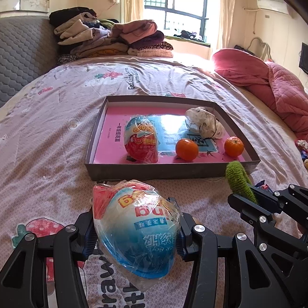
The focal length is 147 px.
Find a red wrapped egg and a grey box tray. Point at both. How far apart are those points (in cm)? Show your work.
Red wrapped egg: pixel (141, 142), depth ~ 20.2 cm
Grey box tray: pixel (163, 172), depth ~ 20.1 cm
Difference across the image ~ 5.1 cm
Depth difference = 20.2 - 20.1 = 0.1 cm
Distance = sqrt(difference across the image**2 + depth difference**2) = sqrt(5.1**2 + 0.1**2) = 5.1 cm
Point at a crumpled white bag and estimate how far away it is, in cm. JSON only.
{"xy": [204, 121], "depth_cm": 23.7}
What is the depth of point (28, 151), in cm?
23.7
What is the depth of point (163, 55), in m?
0.951
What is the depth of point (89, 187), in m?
0.200
